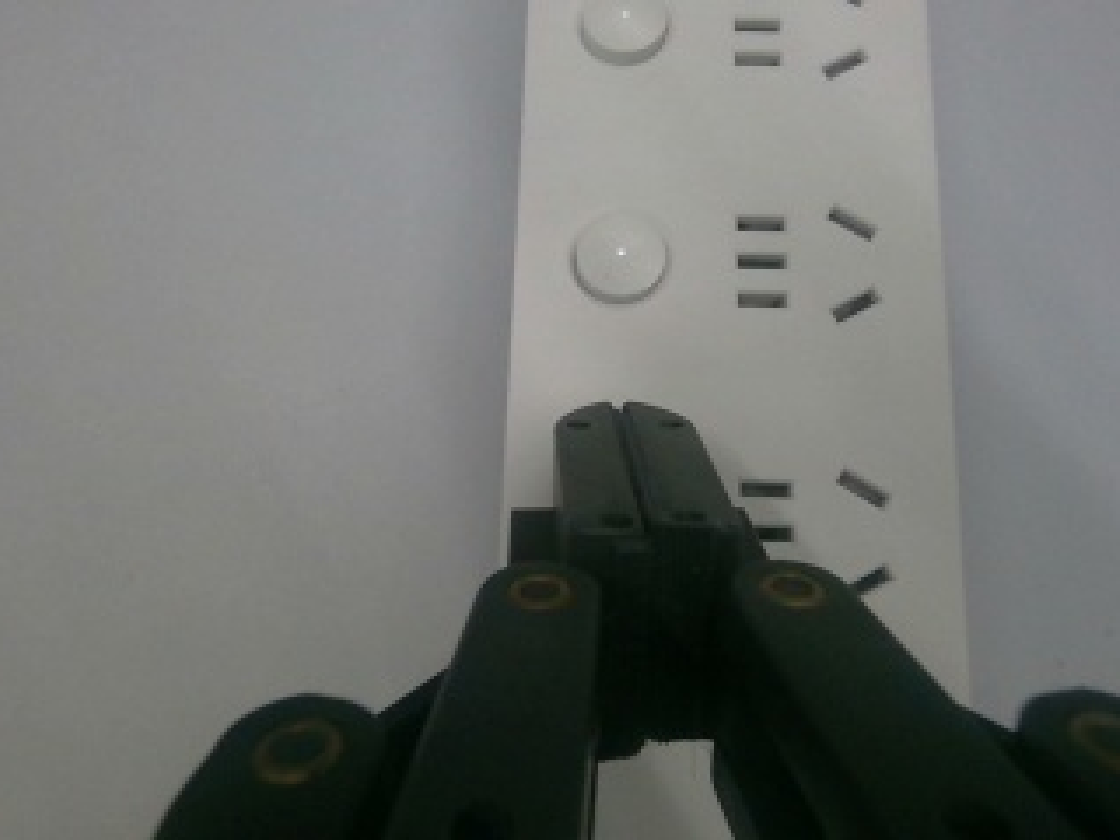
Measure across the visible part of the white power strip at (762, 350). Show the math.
Actual span ≈ 6.5 cm
Endpoints: (512, 350), (946, 350)
Apparent span = 946 - 512 = 434 px
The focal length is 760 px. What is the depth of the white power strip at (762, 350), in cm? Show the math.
Depth = focal length * actual span / apparent span = 760 * 6.5 / 434 = 11.4 cm
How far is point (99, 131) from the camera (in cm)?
16.3
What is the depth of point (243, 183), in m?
0.159
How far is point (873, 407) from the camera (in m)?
0.112
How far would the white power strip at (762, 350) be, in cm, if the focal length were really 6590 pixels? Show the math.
Depth = focal length * actual span / apparent span = 6590 * 6.5 / 434 = 98.7 cm
